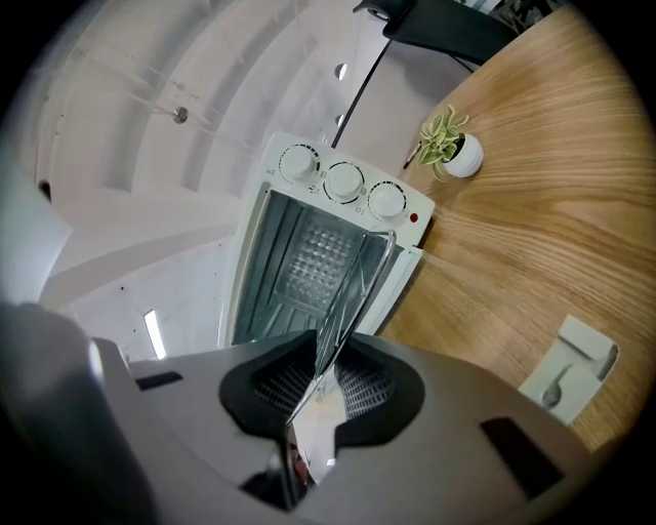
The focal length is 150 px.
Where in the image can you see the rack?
[355,292]

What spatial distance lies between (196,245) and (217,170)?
2.280 meters

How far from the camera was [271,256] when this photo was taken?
28.2 cm

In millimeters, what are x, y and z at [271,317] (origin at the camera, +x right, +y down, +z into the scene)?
(-155, 170, 399)

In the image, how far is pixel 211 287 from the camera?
12.437 ft

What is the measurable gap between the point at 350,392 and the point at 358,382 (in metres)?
0.016

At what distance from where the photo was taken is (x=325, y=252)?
45.9 centimetres

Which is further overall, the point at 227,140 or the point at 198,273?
the point at 198,273

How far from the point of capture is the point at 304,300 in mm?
502

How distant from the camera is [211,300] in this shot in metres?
3.904

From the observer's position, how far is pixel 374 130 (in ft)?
1.362

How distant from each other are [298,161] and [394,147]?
1.461 feet

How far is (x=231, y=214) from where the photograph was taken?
219.9 cm

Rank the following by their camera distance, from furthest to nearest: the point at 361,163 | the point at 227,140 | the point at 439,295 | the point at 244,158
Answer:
1. the point at 244,158
2. the point at 227,140
3. the point at 361,163
4. the point at 439,295

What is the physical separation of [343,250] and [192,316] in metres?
4.846

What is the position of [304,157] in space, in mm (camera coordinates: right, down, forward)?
(-26, -116, 162)

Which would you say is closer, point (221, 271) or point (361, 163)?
point (361, 163)

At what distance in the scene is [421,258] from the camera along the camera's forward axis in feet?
0.696
